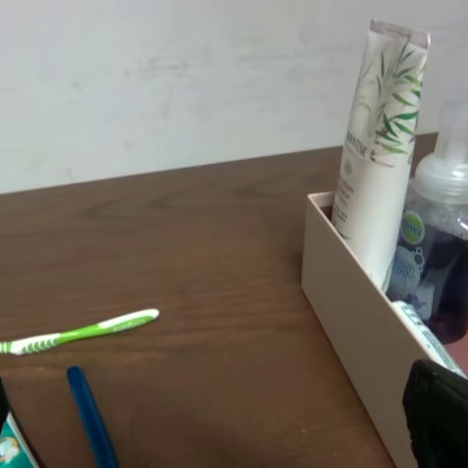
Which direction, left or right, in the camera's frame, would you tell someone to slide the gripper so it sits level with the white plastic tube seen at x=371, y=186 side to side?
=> right
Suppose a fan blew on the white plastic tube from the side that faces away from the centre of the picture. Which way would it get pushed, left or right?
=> left
